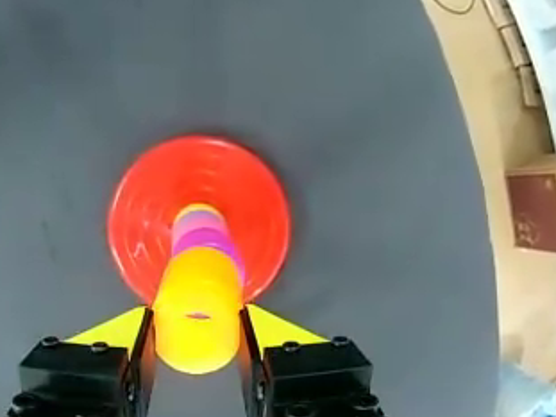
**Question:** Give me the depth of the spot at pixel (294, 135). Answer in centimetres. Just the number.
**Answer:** 37.4

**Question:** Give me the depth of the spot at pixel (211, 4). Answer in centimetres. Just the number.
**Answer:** 34.7

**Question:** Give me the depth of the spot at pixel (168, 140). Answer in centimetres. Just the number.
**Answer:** 34.9

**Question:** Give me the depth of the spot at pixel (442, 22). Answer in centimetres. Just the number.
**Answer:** 119.7

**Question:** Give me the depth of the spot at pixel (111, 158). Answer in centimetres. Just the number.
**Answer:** 33.8

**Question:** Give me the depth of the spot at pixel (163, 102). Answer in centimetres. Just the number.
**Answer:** 34.5

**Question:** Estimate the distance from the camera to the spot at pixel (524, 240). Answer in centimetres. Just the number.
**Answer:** 125.5

